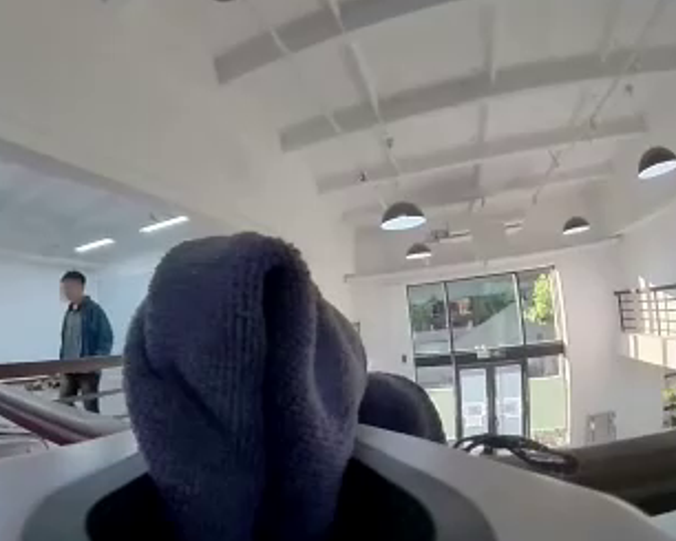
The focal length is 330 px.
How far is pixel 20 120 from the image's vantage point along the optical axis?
1.191 m

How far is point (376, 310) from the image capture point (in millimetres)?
7801

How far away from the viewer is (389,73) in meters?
3.452

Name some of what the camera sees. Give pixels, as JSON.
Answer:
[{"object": "cloth", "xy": [239, 418]}]

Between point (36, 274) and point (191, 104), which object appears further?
point (36, 274)

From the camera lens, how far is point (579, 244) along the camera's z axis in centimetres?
628.8

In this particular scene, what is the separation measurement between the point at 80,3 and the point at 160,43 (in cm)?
80.0

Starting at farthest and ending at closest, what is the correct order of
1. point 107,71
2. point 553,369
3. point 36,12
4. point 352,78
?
point 553,369, point 352,78, point 107,71, point 36,12

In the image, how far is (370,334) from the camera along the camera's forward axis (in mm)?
7795

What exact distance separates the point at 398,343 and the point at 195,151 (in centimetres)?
624.0

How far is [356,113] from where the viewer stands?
157.33 inches

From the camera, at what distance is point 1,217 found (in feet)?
14.267

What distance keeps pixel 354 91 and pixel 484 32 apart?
155.2 centimetres

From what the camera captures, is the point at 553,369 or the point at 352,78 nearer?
the point at 352,78

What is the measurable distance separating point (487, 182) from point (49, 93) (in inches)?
251.90

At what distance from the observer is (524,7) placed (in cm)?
256.2

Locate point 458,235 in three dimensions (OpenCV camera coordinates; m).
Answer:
(2.328, -0.668, 6.445)

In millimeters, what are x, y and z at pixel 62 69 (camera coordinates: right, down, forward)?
(-1627, -1261, 1420)
